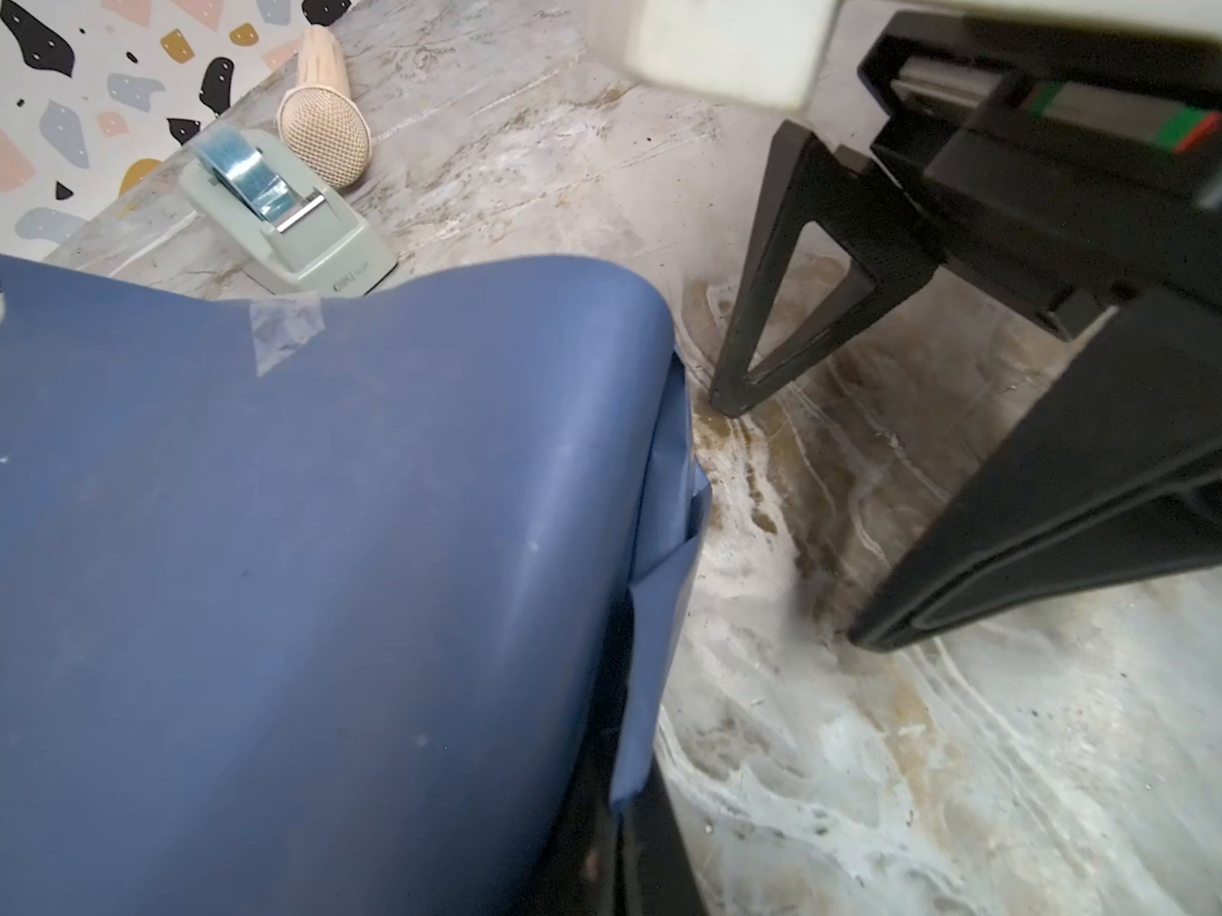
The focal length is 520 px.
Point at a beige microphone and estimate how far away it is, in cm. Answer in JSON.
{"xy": [320, 119], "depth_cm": 29.8}
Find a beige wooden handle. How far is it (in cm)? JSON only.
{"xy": [320, 54], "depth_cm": 38.4}
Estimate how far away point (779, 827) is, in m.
0.126
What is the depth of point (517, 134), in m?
0.322
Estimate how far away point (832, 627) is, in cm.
14.5
